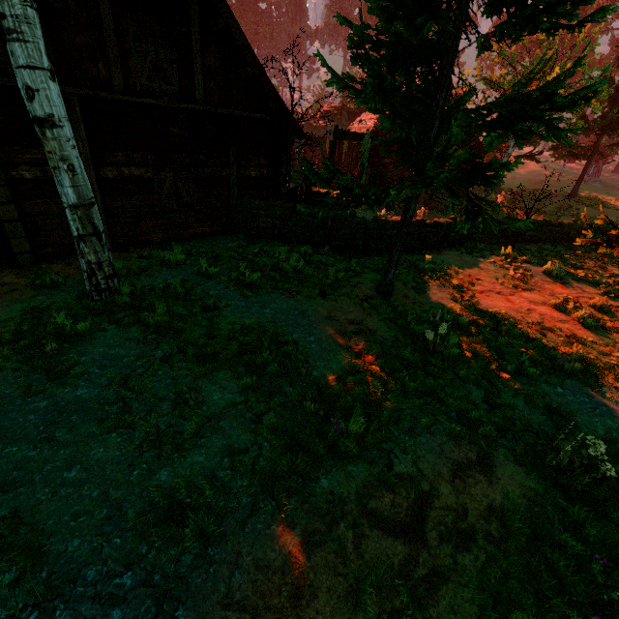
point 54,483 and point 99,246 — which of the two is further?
point 99,246

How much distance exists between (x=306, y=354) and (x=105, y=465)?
3.18m

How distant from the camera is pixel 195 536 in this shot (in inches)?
117

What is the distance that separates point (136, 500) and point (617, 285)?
15152 millimetres

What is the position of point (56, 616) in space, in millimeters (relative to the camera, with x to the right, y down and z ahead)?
(-1974, 2397, 2416)

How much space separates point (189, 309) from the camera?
618cm

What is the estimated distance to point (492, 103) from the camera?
5.25 meters

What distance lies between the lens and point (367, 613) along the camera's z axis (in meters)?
2.79

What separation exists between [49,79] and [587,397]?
10.1 meters

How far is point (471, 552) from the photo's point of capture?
10.9ft

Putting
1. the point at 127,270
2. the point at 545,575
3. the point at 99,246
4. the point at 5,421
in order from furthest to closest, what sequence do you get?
the point at 127,270 > the point at 99,246 > the point at 5,421 > the point at 545,575

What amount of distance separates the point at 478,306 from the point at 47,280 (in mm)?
10001

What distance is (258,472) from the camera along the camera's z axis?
11.9ft

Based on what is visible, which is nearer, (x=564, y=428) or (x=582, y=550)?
(x=582, y=550)

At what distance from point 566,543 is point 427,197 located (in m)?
19.2

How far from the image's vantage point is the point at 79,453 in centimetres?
350

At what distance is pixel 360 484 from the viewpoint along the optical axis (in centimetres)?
371

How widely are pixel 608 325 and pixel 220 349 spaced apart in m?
9.46

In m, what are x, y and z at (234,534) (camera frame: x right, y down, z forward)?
(-0.75, 2.24, 3.09)

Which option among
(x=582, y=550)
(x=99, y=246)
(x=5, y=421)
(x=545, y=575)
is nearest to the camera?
(x=545, y=575)

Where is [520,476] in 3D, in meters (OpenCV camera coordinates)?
(2.83, 2.23, 4.14)

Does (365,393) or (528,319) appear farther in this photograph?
(528,319)

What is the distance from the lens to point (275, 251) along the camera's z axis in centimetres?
961
